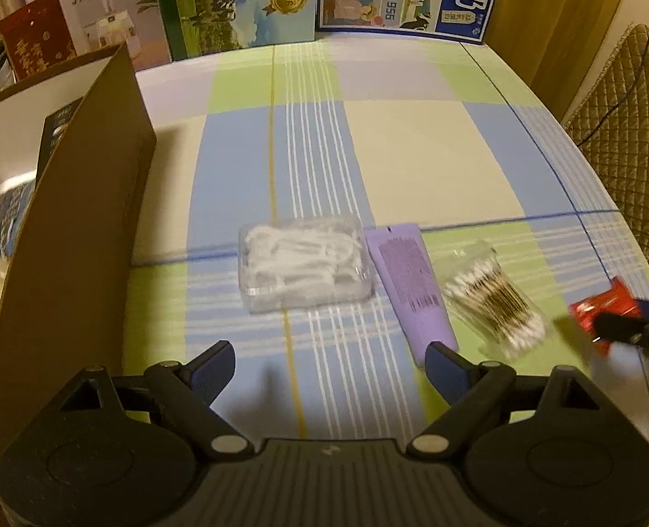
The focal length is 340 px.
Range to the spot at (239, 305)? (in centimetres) Depth: 22.7 cm.
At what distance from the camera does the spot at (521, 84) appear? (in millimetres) About 395 mm from the camera.
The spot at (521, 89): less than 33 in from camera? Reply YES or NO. YES
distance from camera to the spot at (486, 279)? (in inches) 8.7 in from the camera.
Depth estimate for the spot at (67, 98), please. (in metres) About 0.224 m from the camera.
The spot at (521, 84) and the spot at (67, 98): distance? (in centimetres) That's roughly 56.8 cm.
